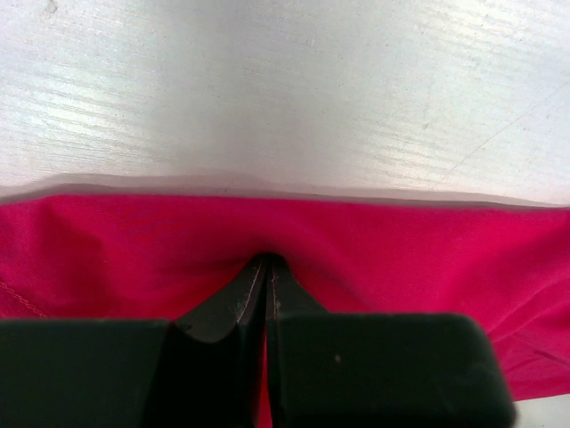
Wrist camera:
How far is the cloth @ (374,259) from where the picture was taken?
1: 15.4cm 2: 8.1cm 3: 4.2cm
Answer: 1
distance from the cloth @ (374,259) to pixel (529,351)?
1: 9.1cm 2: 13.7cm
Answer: 2
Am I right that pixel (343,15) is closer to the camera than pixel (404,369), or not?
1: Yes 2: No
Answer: 2
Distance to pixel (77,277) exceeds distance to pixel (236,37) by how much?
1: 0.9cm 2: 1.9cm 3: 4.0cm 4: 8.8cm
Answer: 3
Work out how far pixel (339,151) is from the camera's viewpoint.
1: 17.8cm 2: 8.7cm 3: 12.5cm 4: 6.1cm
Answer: 3
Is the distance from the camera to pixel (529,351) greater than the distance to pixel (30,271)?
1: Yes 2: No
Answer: 1
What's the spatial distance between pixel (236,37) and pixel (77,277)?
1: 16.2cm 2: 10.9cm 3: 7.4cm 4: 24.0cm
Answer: 2
